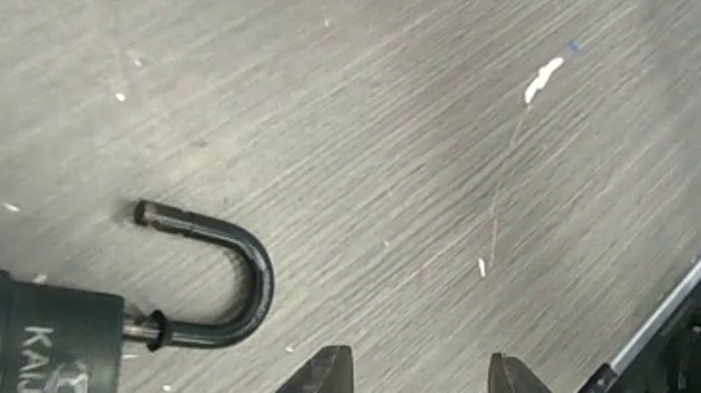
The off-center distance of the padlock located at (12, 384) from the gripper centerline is 10.2 cm to the left.
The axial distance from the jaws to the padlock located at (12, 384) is 1.6 cm.
